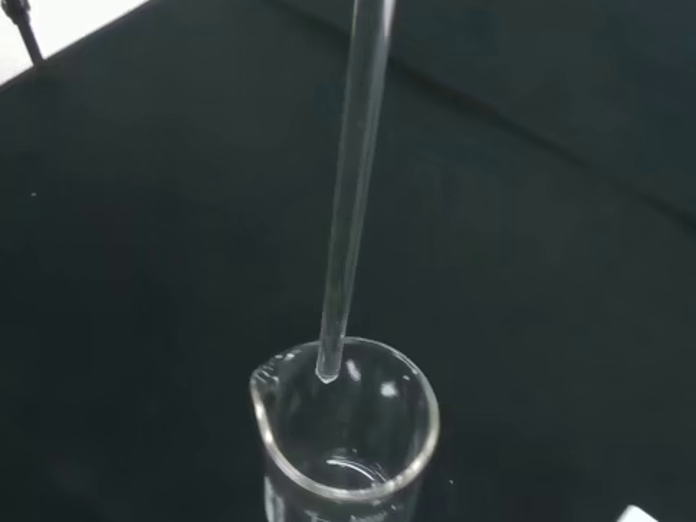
As for the black cloth at (x=71, y=258) and the spot at pixel (x=230, y=501), the farther away is the black cloth at (x=71, y=258).
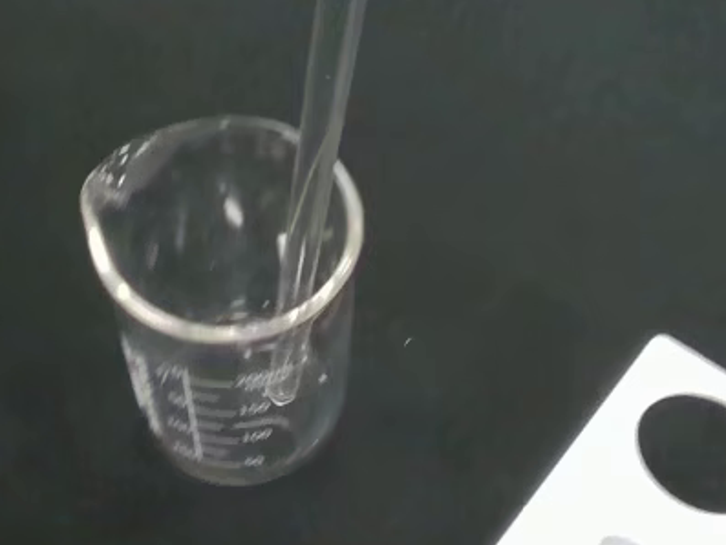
As for the spot at pixel (x=593, y=256) and the rack at (x=672, y=534), the farther away is the spot at pixel (x=593, y=256).
